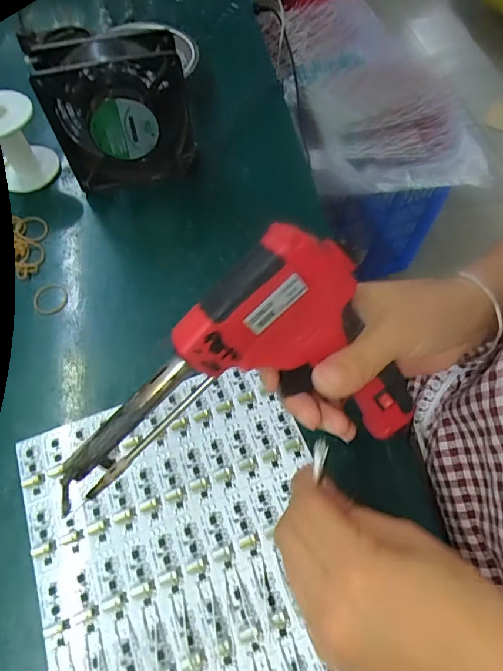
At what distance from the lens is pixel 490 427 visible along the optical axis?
0.24 metres

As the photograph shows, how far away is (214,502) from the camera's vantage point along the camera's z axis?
29.1 cm

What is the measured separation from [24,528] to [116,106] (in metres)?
0.34

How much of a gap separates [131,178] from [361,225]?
26.72 inches

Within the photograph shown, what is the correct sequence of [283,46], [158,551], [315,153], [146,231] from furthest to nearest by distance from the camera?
[283,46], [315,153], [146,231], [158,551]

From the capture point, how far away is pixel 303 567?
18.8cm

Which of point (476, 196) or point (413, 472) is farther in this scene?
point (476, 196)

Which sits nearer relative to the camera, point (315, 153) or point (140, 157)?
point (140, 157)

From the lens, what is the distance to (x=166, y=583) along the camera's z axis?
268 millimetres

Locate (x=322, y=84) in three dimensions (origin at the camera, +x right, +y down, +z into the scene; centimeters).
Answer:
(16.7, -59.1, 98.3)

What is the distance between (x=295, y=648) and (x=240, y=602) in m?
0.04

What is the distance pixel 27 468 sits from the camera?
0.30 meters

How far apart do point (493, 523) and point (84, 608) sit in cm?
25.6

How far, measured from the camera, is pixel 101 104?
356mm

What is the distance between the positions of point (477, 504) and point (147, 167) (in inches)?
15.91

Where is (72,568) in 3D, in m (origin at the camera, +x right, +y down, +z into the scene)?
(-0.117, 0.152, 0.272)

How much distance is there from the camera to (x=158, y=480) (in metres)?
0.30

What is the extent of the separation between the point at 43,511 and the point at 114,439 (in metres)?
0.13

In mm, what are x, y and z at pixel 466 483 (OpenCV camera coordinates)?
(145, 100, 281)

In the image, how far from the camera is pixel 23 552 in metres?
0.28

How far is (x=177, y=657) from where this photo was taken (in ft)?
0.82

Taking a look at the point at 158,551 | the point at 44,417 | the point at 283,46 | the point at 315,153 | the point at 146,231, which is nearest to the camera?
the point at 158,551

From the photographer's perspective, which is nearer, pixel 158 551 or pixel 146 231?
pixel 158 551
